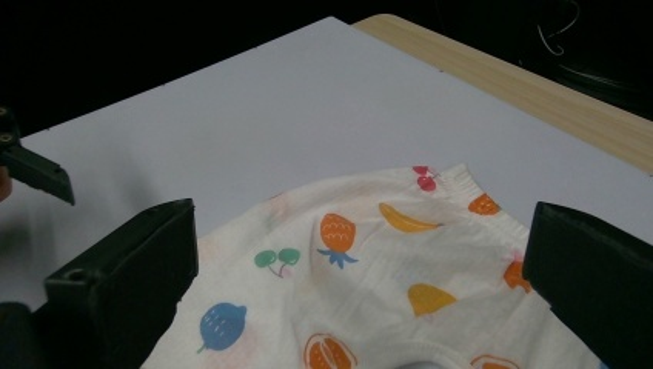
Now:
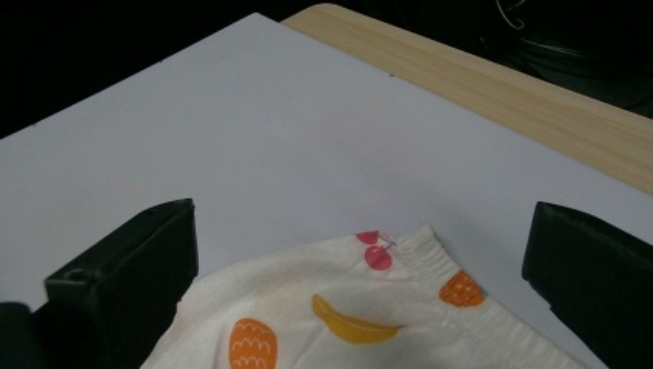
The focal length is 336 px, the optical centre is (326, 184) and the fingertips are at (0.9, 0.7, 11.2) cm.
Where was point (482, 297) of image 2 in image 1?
[497, 210]
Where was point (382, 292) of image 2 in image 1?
[428, 204]
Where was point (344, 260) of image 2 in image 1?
[402, 182]
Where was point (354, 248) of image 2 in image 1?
[410, 175]
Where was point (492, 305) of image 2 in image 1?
[503, 214]
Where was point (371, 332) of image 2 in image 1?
[419, 228]
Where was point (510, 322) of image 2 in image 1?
[515, 224]
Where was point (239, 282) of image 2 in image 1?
[327, 191]
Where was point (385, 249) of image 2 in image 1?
[432, 178]
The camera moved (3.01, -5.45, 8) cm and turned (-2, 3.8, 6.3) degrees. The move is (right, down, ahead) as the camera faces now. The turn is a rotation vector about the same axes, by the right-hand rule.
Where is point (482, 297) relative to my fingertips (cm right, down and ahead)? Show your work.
Same point in image 1: (497, 210)
Lens distortion: small
With the camera's turn undone = (497, 210) rotated by (2, -3.8, -6.3) degrees = (471, 181)
Parallax in y = 181 - 297 = -116 px
Pixels from centre = 181 - 184 = -3 px
Depth = (focal length · move down - pixels from centre · move ahead) / parallax = (336 · (-5.45) - (-3) · 8) / (-116) = (-1831.2 - (-24)) / (-116) = -1807.2 / (-116) = 15.6 cm
Right of the camera = (x - centre x) · depth / focal length = (482 - 326) · 15.6 / 336 = 7.2 cm
Down from the camera = (y - centre y) · depth / focal length = (297 - 184) · 15.6 / 336 = 5.2 cm
From the fingertips = (right, down, depth) - fingertips = (7.2, 5.2, 15.6) - (0.9, 0.7, 11.2) = (6.3, 4.5, 4.4) cm
Would the fingertips close on that exact spot? no
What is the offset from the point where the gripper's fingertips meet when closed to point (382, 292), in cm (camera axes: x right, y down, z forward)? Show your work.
Same point in image 1: (428, 204)
Lens distortion: small
With the camera's turn undone = (428, 204) rotated by (2, -3.8, -6.3) degrees = (405, 182)
Parallax in y = 182 - 292 = -110 px
Pixels from centre = 182 - 184 = -2 px
Depth = (focal length · move down - pixels from centre · move ahead) / parallax = (336 · (-5.45) - (-2) · 8) / (-110) = (-1831.2 - (-16)) / (-110) = -1815.2 / (-110) = 16.5 cm
Right of the camera = (x - centre x) · depth / focal length = (382 - 326) · 16.5 / 336 = 2.8 cm
Down from the camera = (y - centre y) · depth / focal length = (292 - 184) · 16.5 / 336 = 5.3 cm
From the fingertips = (right, down, depth) - fingertips = (2.8, 5.3, 16.5) - (0.9, 0.7, 11.2) = (1.9, 4.6, 5.3) cm
Would the fingertips close on that exact spot? no
